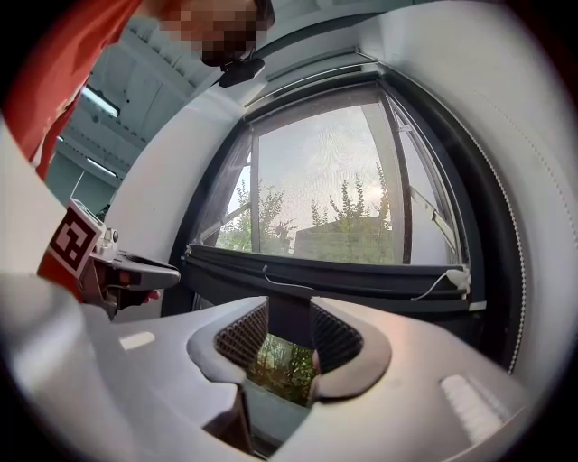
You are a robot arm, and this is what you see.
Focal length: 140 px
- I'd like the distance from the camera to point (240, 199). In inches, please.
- approx. 25.8 inches
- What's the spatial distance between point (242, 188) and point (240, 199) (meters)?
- approx. 0.064 meters
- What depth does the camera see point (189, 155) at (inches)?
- approx. 16.3 inches
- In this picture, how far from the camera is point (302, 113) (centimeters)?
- approx. 54.0 centimeters
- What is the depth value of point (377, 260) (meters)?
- approx. 0.458 meters
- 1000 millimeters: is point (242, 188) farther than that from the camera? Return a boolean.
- false
